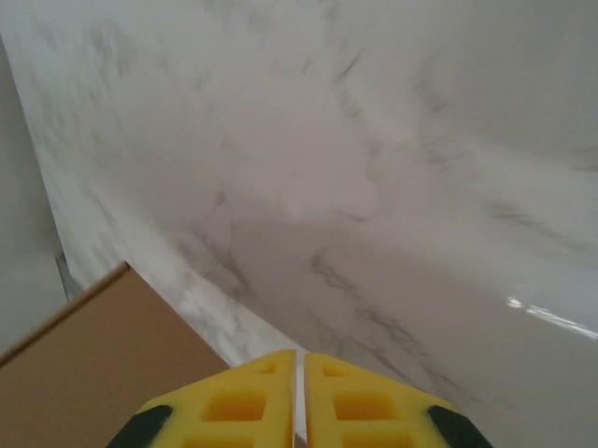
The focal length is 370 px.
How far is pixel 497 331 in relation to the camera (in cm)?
14.0

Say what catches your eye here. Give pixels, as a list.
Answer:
- box (84,373)

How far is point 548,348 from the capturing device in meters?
0.129

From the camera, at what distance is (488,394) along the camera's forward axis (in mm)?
151

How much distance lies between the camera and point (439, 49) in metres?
0.123

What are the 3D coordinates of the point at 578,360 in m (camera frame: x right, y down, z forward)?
(0.095, 0.045, 0.123)

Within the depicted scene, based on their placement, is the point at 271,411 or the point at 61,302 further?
the point at 61,302

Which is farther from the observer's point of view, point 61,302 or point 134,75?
point 61,302

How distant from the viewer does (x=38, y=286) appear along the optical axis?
2.162 ft

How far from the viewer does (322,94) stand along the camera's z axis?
0.161 m

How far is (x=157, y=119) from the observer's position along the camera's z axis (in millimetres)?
266

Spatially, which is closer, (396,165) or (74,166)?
(396,165)

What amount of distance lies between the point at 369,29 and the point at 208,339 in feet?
0.905

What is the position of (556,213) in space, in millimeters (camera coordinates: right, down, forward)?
(81, -4, 115)

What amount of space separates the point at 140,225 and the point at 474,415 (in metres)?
0.309

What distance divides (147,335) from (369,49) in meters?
0.193

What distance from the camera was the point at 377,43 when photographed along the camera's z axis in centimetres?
13.7

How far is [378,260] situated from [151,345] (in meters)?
0.142
